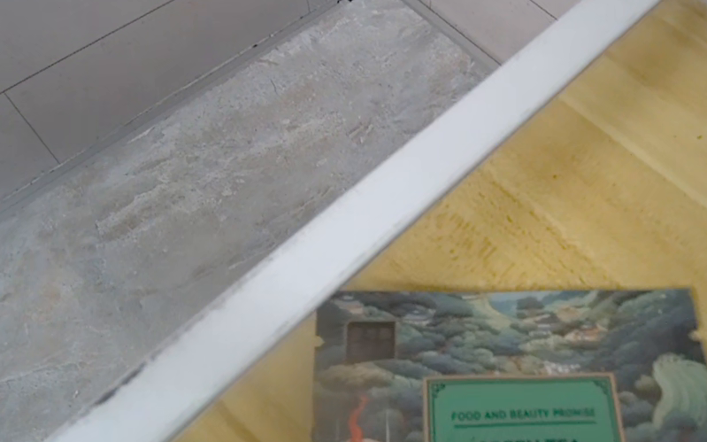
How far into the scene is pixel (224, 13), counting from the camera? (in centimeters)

Approx. 66.0 cm.

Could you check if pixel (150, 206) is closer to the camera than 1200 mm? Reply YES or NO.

YES.

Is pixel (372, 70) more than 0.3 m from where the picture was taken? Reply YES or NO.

YES.

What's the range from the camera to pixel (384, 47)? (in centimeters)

Approx. 63.4 cm.

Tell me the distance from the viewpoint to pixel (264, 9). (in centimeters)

Approx. 68.5 cm.

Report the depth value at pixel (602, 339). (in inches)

Approx. 4.3 in.

